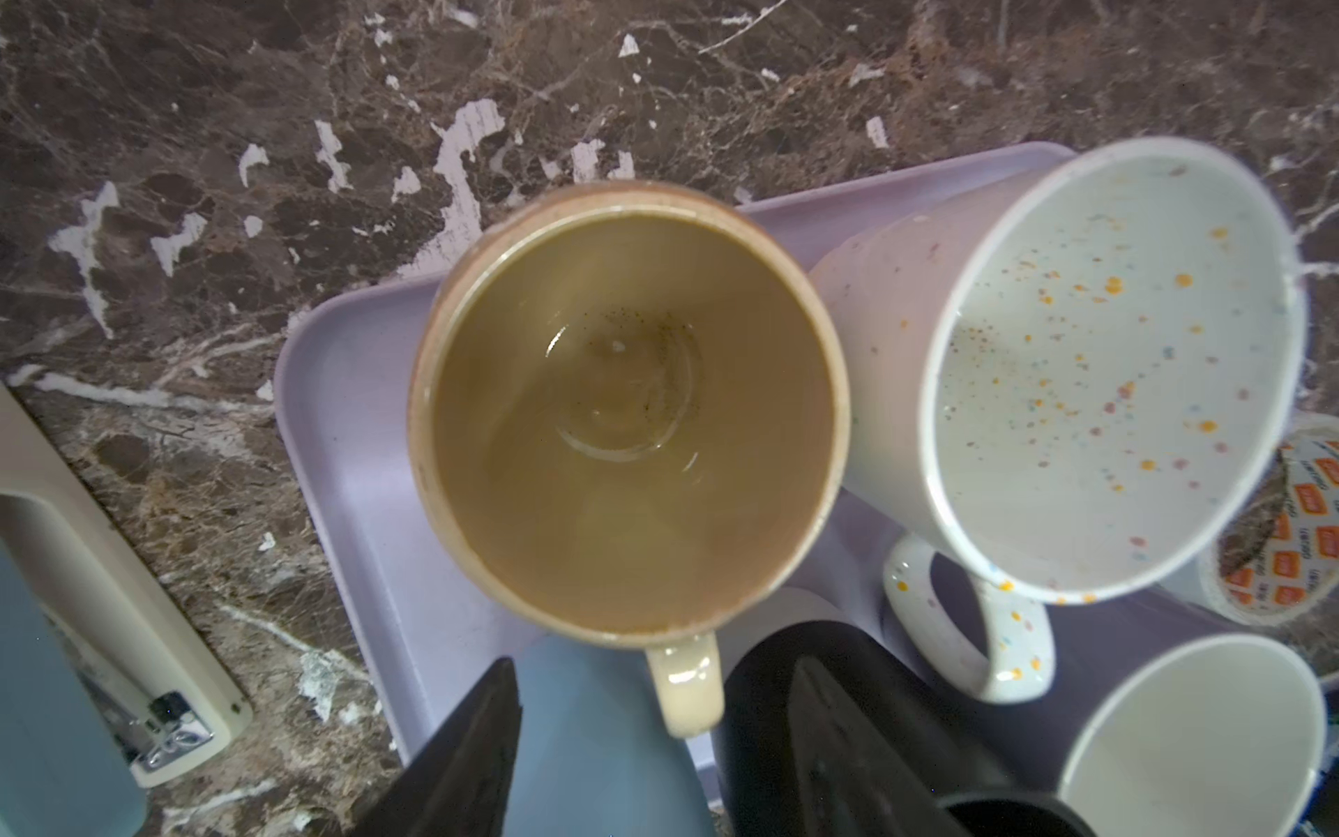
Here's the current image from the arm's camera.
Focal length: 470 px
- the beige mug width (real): 8.4 cm
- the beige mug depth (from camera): 16.1 cm
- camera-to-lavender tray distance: 18.2 cm
